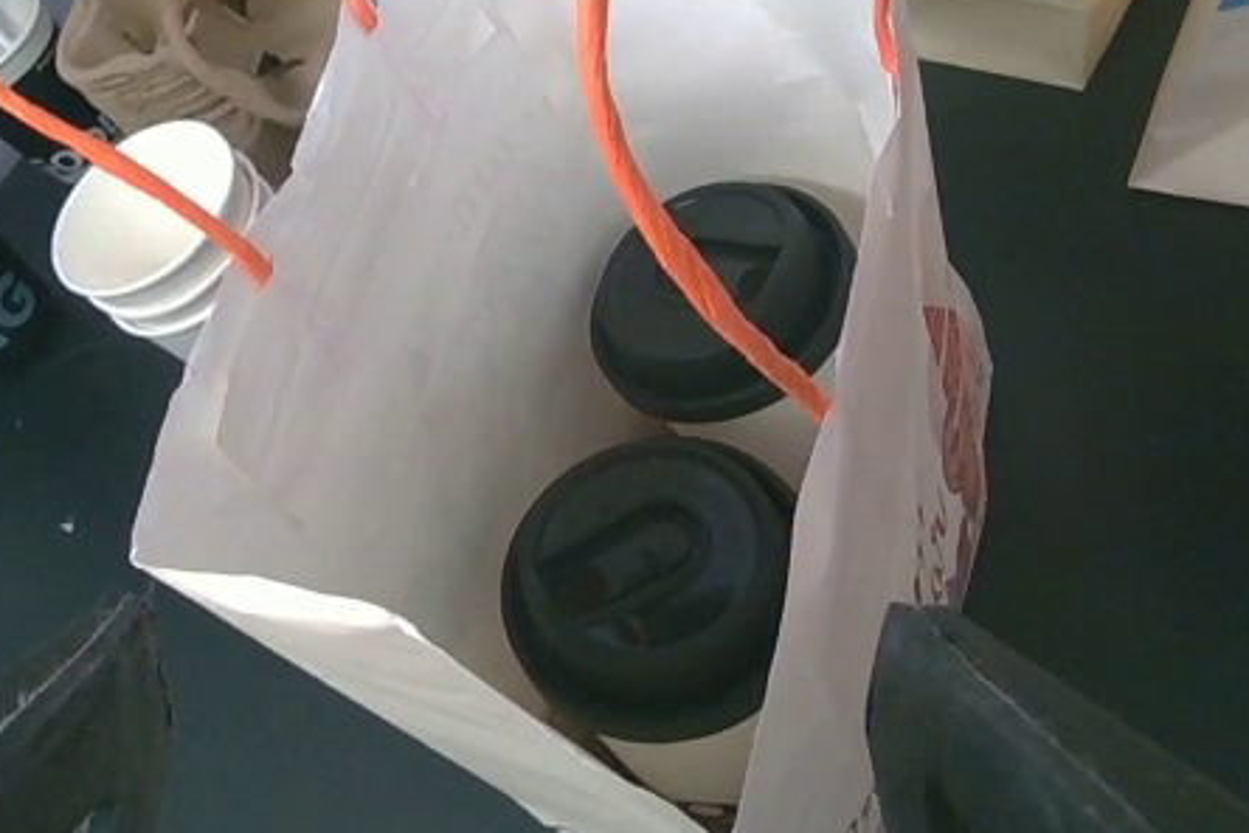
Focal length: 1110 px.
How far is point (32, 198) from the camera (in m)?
0.74
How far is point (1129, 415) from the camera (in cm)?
39.8
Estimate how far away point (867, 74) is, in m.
0.32
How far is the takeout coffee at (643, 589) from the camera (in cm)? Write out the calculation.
Physical size ~ 8.5 cm
Endpoints: (609, 745), (677, 437)
Apparent size = sqrt((677 - 609)**2 + (745 - 437)**2) = 315 px
Depth = focal length * physical size / apparent size = 1110 * 8.5 / 315 = 30.0 cm
